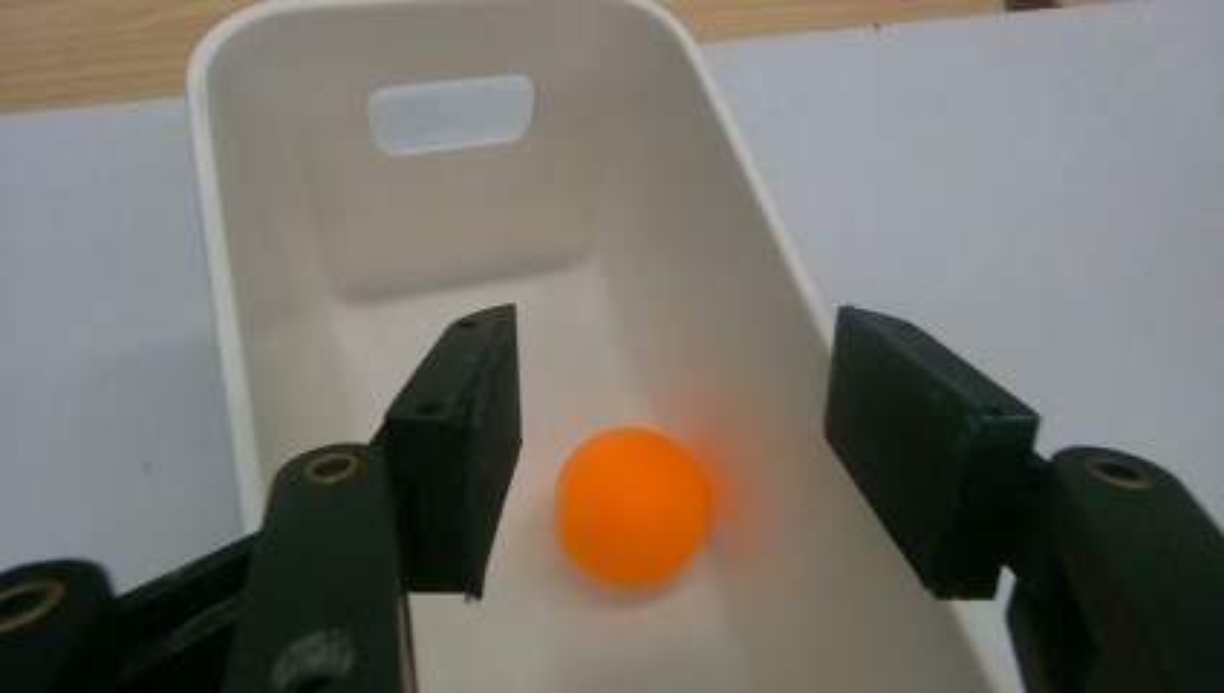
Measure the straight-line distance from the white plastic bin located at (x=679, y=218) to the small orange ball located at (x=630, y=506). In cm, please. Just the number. 7.6
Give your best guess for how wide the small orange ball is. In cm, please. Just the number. 4.4
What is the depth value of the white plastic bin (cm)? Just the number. 15.5
